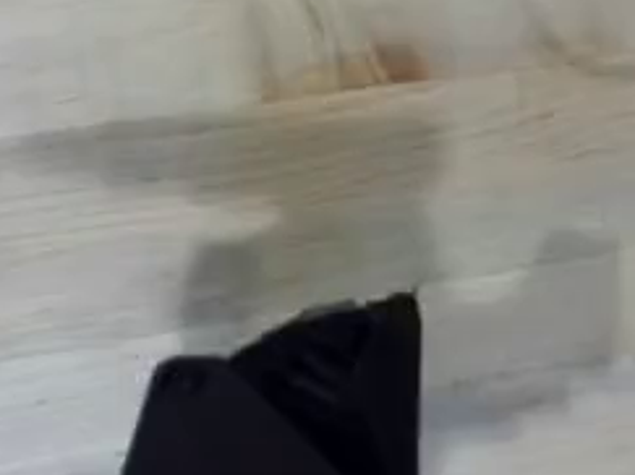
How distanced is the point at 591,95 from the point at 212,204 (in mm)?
180

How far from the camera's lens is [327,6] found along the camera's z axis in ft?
1.38

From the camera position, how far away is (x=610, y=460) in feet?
1.44

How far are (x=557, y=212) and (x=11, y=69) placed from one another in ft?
0.80

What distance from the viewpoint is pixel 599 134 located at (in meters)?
0.43

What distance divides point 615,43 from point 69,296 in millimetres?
269

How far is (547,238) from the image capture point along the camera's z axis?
1.416ft

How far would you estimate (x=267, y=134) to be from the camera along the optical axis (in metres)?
0.42

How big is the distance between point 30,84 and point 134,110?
0.04 metres

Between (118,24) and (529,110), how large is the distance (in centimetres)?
18.3

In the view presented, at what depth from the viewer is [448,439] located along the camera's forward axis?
0.43m

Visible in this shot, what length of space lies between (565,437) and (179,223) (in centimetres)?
20.2

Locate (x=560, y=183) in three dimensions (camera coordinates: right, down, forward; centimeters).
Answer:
(11.3, -2.5, 43.2)

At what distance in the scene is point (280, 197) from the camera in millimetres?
420

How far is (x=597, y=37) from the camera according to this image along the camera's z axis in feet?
1.42

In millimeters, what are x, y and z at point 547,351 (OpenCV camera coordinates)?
(107, 53, 433)

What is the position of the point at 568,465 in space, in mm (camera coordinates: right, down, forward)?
(118, 107, 436)

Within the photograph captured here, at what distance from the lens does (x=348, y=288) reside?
1.389ft
